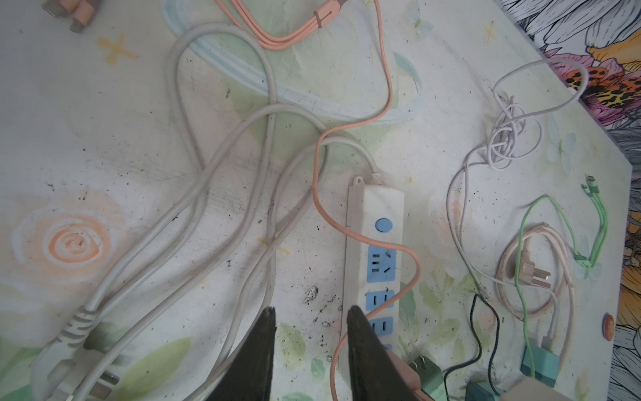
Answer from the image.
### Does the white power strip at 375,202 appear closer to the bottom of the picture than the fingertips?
No

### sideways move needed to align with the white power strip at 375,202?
Right: 6.2 centimetres

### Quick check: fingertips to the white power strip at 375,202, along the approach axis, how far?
12.7 centimetres

